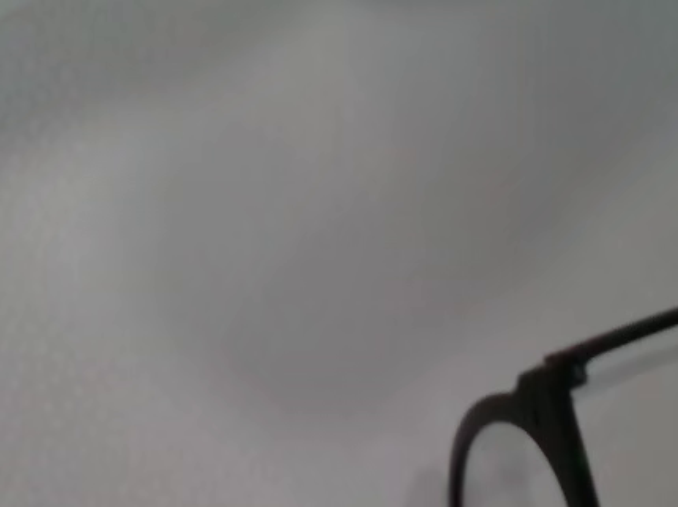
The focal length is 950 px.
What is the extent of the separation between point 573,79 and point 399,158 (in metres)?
0.053

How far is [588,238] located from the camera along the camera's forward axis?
23.4 cm

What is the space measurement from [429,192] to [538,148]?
1.25 inches

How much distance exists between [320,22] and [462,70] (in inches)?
1.43

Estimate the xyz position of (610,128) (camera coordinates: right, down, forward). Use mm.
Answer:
(69, -32, 240)

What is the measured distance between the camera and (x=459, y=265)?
22.3cm

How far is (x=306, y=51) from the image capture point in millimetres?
223

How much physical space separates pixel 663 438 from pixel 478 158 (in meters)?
0.083

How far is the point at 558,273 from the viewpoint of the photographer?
23.0cm

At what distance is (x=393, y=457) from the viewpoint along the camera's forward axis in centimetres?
21.8

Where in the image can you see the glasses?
(551, 400)

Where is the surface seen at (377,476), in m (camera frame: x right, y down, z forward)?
(0.009, 0.050, 0.217)

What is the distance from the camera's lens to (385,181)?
221 millimetres

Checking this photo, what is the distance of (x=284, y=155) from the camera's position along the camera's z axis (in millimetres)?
216

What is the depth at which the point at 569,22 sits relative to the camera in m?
0.242
